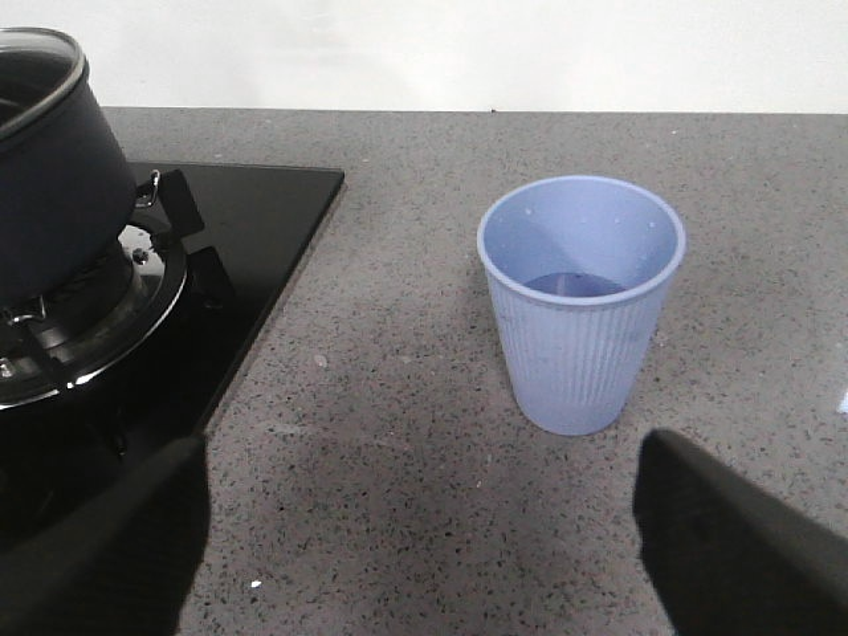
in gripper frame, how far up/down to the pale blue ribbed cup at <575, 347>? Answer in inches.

down: 1.4 in

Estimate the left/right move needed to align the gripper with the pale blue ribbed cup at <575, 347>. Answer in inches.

right: 2.3 in

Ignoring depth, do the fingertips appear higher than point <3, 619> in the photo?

yes

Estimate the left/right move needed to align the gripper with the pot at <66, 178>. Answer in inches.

left: 7.0 in

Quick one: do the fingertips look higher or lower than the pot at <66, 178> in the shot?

lower

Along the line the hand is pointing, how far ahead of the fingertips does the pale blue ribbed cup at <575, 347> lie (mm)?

135 mm

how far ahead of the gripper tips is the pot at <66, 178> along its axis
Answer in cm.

23.2 cm

